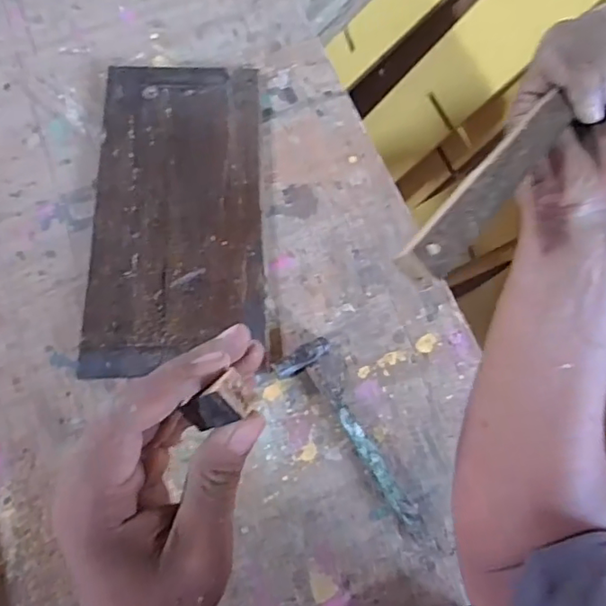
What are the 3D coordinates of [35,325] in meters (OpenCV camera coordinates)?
(-0.337, 0.029, 0.714)

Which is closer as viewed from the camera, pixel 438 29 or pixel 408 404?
pixel 408 404

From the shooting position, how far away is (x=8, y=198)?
2.555 ft

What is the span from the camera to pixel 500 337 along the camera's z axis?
0.344m

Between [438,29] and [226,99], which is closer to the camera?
[226,99]

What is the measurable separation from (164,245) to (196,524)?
1.784ft

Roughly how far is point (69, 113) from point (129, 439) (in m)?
0.740

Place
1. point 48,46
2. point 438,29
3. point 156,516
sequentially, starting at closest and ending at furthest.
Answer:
point 156,516
point 48,46
point 438,29

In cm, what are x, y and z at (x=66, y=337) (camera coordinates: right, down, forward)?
(-29.6, 4.3, 71.0)

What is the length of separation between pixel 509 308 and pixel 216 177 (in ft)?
1.802

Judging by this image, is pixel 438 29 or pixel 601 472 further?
pixel 438 29

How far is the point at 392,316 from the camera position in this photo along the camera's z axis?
0.746 m

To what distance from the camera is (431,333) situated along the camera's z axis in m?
0.740

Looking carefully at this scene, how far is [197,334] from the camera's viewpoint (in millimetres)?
699

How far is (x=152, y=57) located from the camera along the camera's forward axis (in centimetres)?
88.1

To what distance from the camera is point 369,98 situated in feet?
5.242

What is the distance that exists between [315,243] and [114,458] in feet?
1.874

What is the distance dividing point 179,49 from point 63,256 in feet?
1.265

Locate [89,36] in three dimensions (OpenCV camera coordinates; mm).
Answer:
(-340, -424, 902)

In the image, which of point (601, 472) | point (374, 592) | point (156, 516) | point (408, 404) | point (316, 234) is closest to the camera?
point (156, 516)

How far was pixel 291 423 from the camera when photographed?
689 mm

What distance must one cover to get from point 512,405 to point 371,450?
0.338 meters

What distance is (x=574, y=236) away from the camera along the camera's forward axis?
11.92 inches
